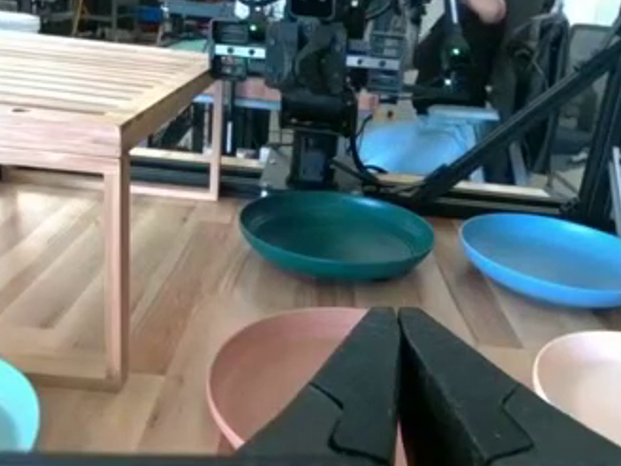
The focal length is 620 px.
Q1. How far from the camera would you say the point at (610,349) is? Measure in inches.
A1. about 18.6 in

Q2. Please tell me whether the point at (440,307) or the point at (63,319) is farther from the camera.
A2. the point at (440,307)

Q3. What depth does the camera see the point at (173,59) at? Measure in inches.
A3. about 23.5 in

